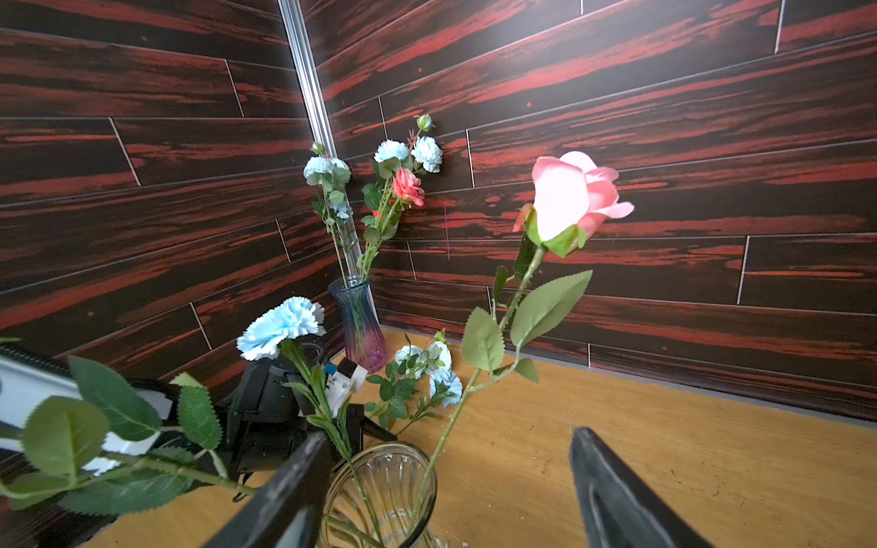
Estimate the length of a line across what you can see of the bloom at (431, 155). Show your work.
True span ≈ 6.7 cm
Edges: (417, 140), (439, 165)
Apparent span = √((439 − 417)² + (165 − 140)²) = 33 px
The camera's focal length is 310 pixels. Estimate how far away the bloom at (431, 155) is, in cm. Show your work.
Distance from the camera = focal length × true span ÷ apparent span = 310 × 6.7 ÷ 33 = 62.9 cm
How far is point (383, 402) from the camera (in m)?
0.63
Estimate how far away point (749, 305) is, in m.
0.49
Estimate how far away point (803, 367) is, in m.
0.48
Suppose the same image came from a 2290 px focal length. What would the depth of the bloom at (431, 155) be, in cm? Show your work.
Distance from the camera = focal length × true span ÷ apparent span = 2290 × 6.7 ÷ 33 = 464.9 cm
